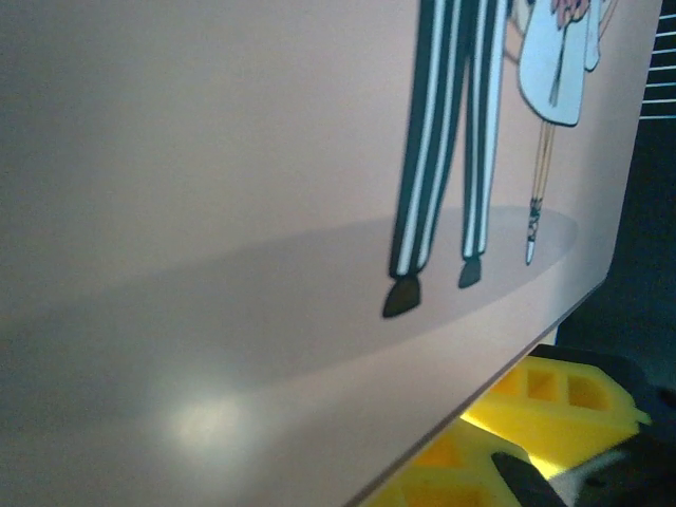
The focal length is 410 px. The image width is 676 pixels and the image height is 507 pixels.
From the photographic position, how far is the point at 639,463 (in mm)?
111

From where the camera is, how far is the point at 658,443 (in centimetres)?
10.4

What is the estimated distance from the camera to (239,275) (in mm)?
36

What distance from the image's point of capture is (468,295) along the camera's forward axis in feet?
0.22

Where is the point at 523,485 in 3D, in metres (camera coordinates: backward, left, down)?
(-0.054, -0.025, 0.031)

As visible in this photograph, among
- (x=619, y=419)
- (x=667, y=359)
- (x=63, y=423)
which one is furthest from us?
(x=667, y=359)

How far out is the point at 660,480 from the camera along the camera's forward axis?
0.369ft

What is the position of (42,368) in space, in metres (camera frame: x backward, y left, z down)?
(-0.027, 0.020, 0.008)

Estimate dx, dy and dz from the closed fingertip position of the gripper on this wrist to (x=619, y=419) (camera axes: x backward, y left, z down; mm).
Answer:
(-12, -71, 9)

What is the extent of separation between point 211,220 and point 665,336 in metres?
0.65

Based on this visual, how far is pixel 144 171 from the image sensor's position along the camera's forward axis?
0.03m

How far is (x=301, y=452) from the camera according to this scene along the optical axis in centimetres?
4.4

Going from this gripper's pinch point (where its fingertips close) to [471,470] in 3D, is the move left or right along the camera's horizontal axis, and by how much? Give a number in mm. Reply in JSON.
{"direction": "right", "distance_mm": 18}

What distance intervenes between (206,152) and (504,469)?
0.187 feet

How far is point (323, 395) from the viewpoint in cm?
4.6

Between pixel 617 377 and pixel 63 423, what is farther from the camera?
pixel 617 377

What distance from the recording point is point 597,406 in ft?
0.36

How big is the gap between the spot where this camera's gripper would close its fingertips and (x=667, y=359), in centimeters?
60.8

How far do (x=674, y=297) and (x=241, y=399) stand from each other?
63.4 centimetres

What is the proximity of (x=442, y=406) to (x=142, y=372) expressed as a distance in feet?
0.16

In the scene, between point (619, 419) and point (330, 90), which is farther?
point (619, 419)

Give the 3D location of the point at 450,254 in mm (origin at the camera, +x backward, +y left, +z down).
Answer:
(-61, -17, 0)

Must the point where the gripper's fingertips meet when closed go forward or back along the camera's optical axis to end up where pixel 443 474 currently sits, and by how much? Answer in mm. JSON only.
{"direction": "back", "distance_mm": 36}

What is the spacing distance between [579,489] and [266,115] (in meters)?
0.15

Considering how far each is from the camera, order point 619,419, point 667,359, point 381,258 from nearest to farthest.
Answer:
1. point 381,258
2. point 619,419
3. point 667,359
